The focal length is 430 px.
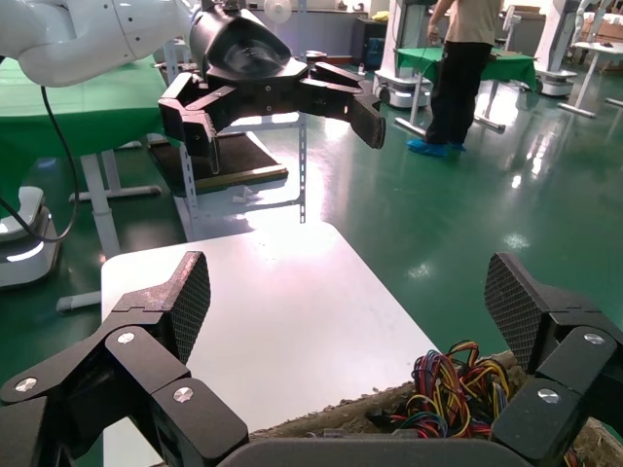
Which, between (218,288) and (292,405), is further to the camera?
(218,288)

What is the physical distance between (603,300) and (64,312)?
2044 millimetres

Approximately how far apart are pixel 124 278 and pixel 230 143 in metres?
1.058

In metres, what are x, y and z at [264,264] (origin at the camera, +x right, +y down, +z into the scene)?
(-0.101, 0.066, 0.917)

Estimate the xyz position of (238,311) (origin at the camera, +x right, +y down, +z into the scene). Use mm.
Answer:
(-134, 145, 785)

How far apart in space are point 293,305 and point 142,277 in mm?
323

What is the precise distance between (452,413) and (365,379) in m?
0.318

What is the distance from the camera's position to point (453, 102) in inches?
108.06

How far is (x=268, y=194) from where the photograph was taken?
165.3cm

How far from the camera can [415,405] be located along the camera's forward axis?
0.354 metres

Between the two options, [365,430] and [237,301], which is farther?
[237,301]

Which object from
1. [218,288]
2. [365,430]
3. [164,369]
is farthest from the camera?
[218,288]

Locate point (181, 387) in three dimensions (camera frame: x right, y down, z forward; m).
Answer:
(-0.025, 0.029, 0.081)

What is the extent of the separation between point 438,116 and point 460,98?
0.175m

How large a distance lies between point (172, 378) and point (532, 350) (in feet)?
0.299

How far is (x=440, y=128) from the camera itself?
2.845 metres

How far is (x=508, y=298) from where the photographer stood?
0.411 feet

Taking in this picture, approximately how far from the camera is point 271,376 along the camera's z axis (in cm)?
65.6

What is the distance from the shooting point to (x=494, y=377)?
0.369 m

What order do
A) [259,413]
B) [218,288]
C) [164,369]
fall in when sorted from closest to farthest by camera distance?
[164,369] → [259,413] → [218,288]

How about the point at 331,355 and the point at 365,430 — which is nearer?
the point at 365,430

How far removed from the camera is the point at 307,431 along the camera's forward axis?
35.0 centimetres

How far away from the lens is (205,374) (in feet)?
2.162
